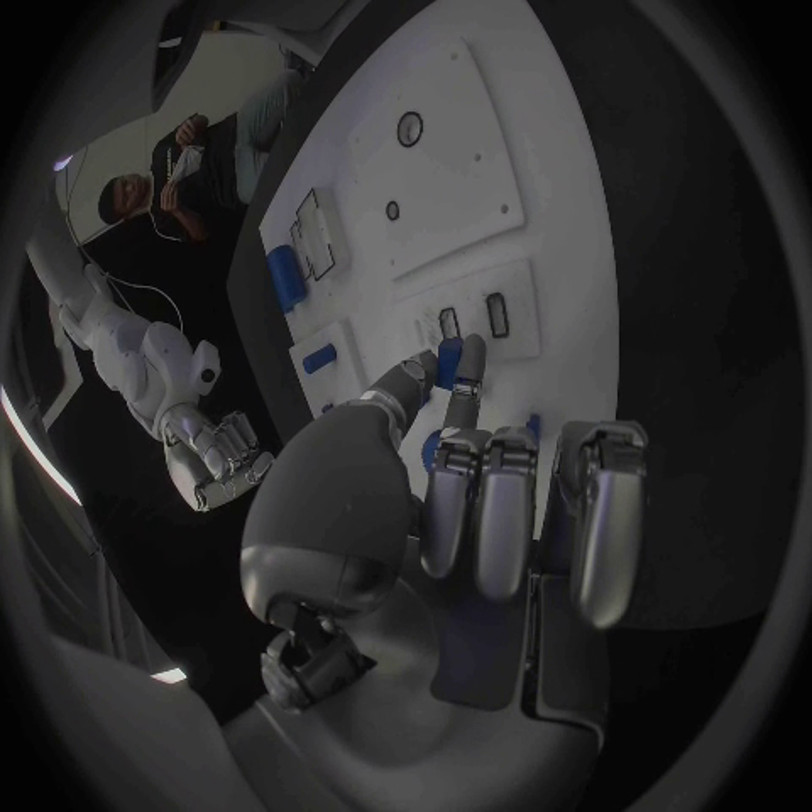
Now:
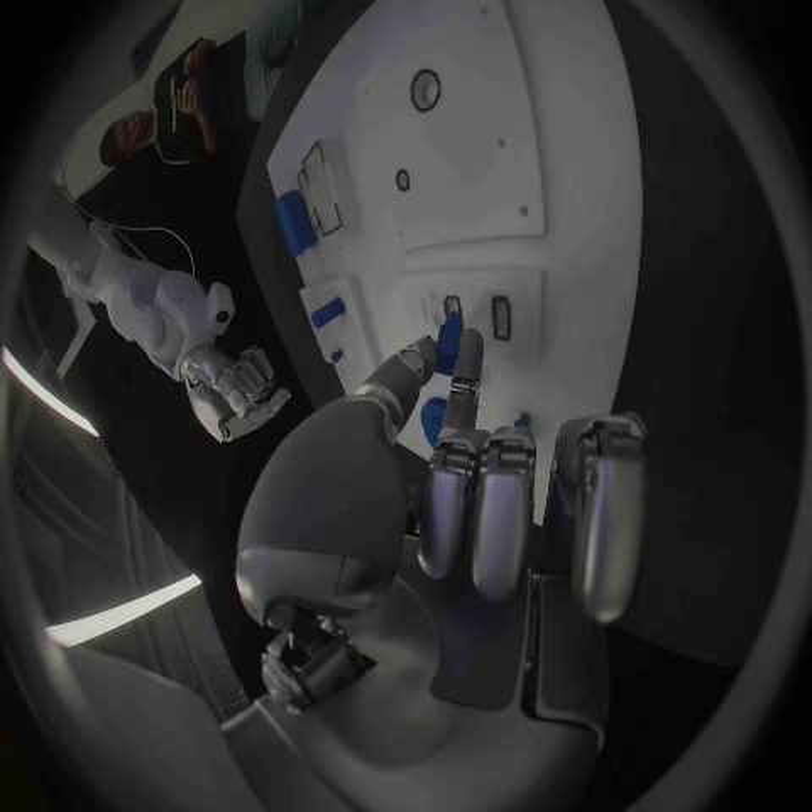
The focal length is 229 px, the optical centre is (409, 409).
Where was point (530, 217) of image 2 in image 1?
[510, 212]
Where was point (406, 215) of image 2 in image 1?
[397, 242]
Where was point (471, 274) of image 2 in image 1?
[463, 281]
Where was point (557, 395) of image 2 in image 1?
[562, 381]
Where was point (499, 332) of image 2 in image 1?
[497, 330]
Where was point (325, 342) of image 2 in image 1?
[315, 398]
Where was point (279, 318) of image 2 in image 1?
[268, 388]
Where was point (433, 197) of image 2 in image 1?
[422, 218]
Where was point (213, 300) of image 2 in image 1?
[200, 357]
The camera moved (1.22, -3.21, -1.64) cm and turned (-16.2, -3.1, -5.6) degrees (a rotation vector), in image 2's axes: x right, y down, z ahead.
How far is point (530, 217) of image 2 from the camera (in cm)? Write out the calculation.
In image 1: (510, 212)
Lens distortion: too large to triangulate
Estimated depth ≈ 9.0 cm
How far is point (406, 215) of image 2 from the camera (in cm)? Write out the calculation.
In image 1: (397, 242)
Lens distortion: too large to triangulate
Estimated depth ≈ 13.7 cm
